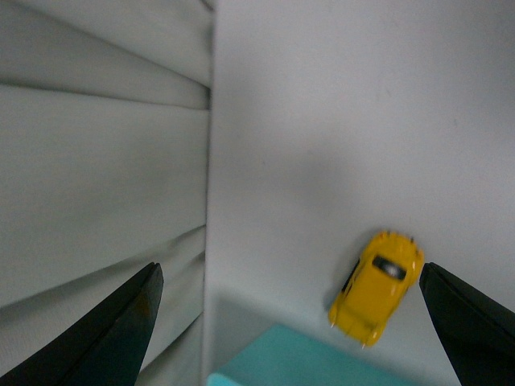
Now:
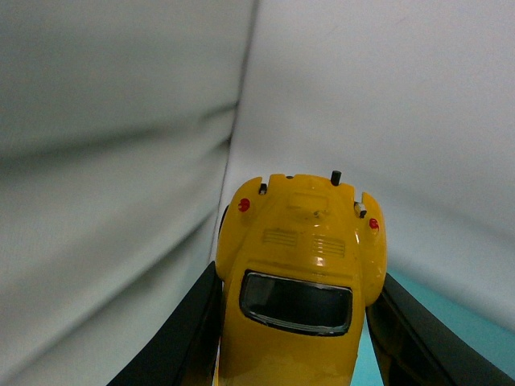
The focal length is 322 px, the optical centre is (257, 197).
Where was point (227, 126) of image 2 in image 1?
[200, 241]
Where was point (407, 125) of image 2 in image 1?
[338, 228]
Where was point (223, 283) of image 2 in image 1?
on the gripper
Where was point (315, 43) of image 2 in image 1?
[255, 172]
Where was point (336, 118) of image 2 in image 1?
[283, 228]
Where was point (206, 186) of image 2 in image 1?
[183, 299]
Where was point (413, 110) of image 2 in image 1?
[339, 216]
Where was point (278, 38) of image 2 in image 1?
[228, 171]
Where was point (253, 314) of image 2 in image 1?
moved
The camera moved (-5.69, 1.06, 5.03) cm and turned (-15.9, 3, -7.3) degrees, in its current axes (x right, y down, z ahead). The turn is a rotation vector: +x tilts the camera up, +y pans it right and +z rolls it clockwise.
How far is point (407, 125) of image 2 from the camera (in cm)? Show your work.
Match in image 1: (338, 228)
Lens distortion: small
Without the rotation = (338, 228) rotated by (15.9, -3, 7.3) degrees = (322, 147)
Disparity in x = 322 - 407 = -85 px
Pixels from centre = 322 - 257 = 65 px
Depth = (focal length × move right - pixels from centre × move ahead) / disparity = (322 × (-5.69) - 65 × 5.03) / (-85) = (-1832.18 - 326.95) / (-85) = -2159.13 / (-85) = 25.4 cm
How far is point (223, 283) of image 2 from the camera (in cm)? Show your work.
Match in image 1: it moves with the camera, so can't triangulate
Depth ≈ 8.3 cm
